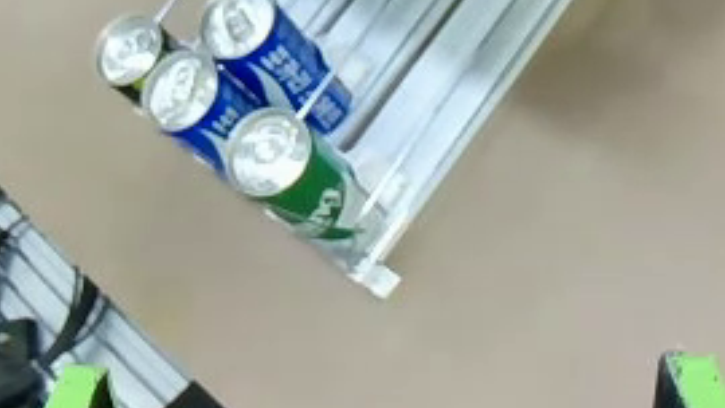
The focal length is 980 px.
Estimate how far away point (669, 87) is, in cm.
62.8
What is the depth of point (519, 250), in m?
0.61
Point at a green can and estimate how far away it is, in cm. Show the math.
Pixel: (280, 165)
Opposite edges: (275, 212), (328, 145)
Size in pixels = √((328 - 275)² + (212 - 145)²) = 85 px
Real size ≈ 4.8 cm
Distance = focal length · real size / size in pixels = 980 · 4.8 / 85 = 55.3 cm
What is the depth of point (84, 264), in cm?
71.0
